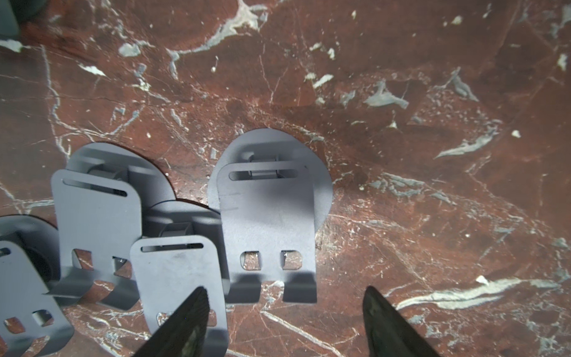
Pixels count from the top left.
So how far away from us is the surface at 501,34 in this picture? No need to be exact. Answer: I'd say 5 in.
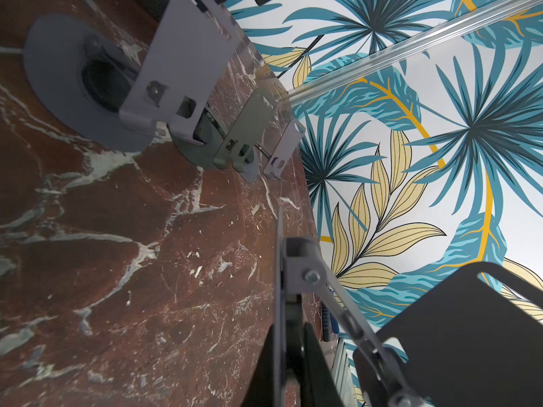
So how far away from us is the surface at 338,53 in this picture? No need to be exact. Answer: I'd say 24 in.
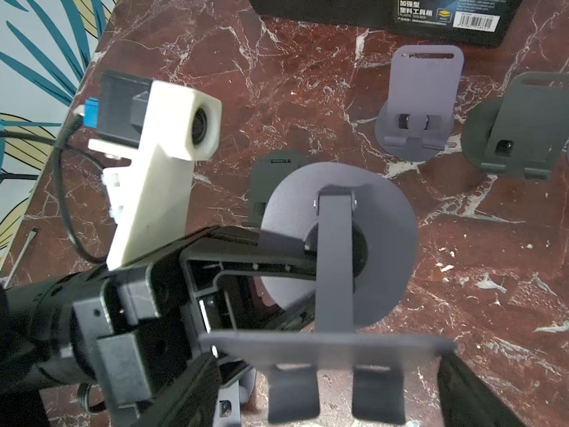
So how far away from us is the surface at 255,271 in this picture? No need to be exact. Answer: I'd say 5 in.
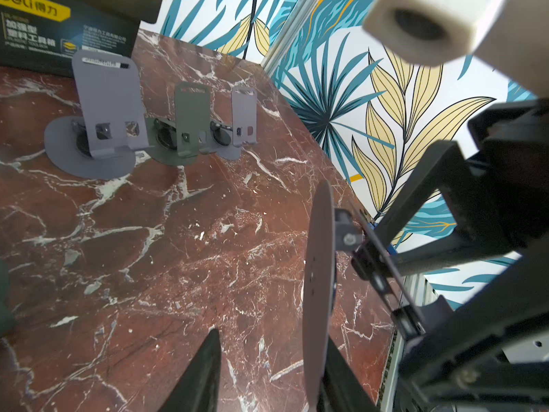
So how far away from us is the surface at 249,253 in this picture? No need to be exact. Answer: I'd say 13 in.
